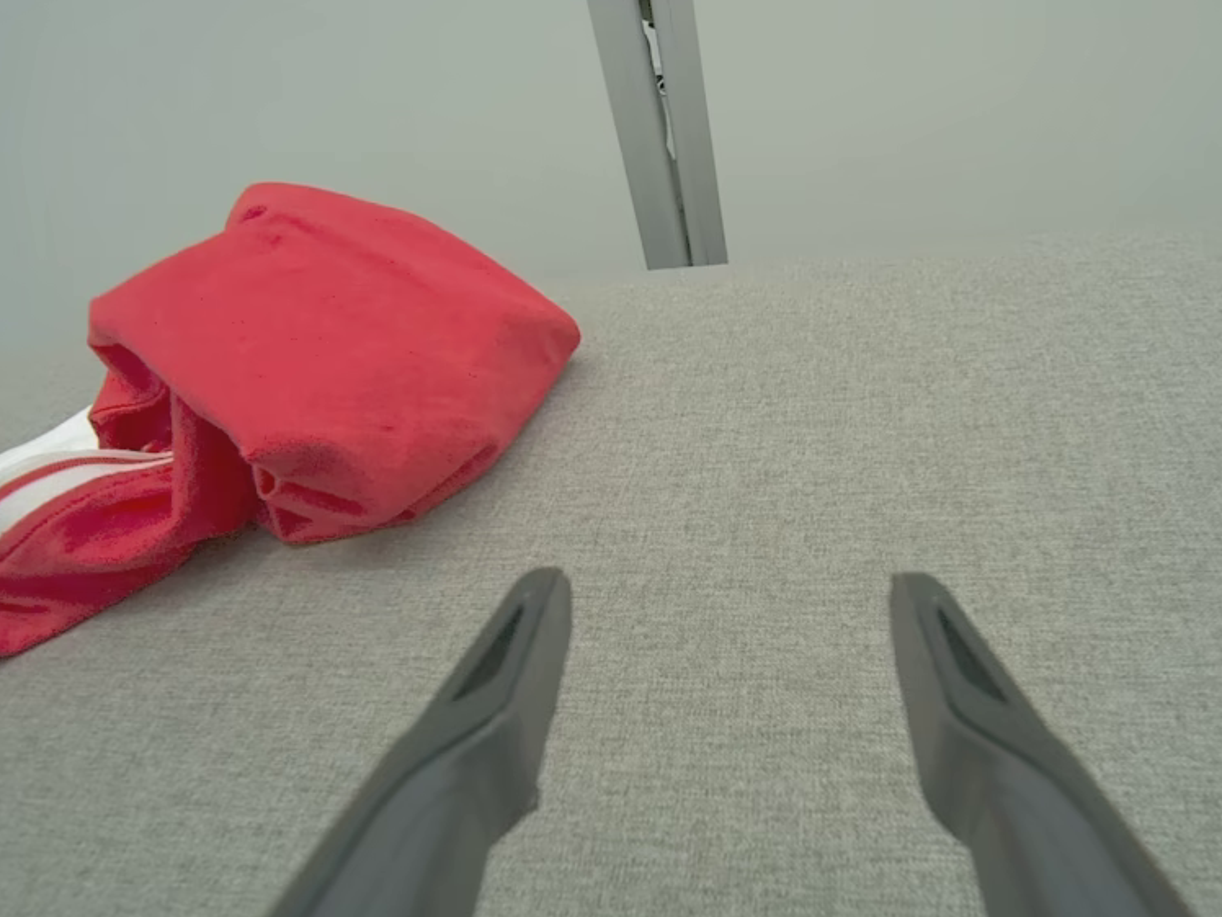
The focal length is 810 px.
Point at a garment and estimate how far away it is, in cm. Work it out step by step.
Position in the image: (334, 353)
Endpoints: (106, 294), (284, 540)
Span in the image = √((284 − 106)² + (540 − 294)²) = 304 px
Physical span ≈ 9.1 cm
Depth = focal length × physical span / span in the image = 810 × 9.1 / 304 = 24.2 cm
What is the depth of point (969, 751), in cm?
7.9
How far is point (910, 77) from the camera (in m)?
0.607
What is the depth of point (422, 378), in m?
0.251
